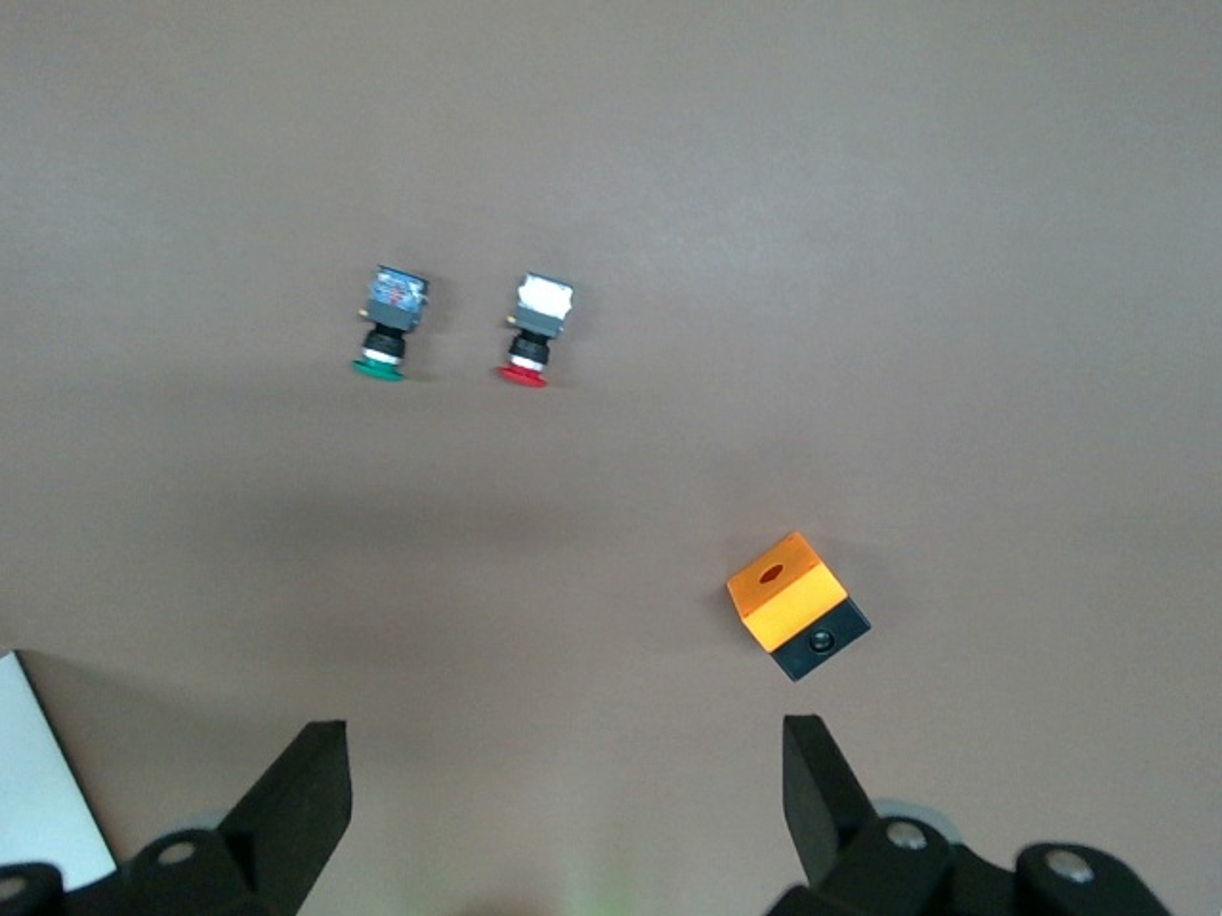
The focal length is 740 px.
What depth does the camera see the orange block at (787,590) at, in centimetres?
52.6 centimetres
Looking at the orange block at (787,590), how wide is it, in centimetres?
7.1 centimetres
